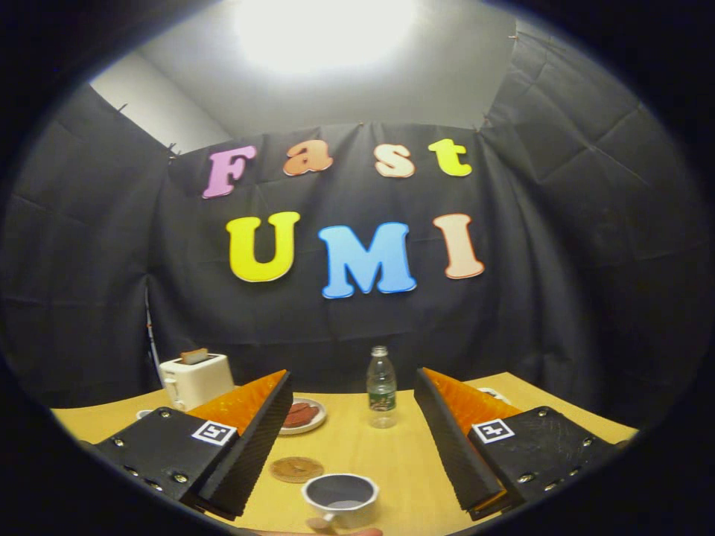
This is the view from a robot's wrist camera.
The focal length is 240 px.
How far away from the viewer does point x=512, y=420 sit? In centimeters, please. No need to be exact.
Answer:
Estimated at 6 cm.
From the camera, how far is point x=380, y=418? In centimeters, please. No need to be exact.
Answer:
41 cm, roughly.
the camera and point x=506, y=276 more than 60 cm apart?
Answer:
yes
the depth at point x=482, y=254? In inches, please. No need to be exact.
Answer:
Maybe 32 in.
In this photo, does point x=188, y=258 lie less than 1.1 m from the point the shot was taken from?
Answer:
yes
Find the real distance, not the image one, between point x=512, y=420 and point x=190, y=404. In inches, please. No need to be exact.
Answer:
roughly 26 in
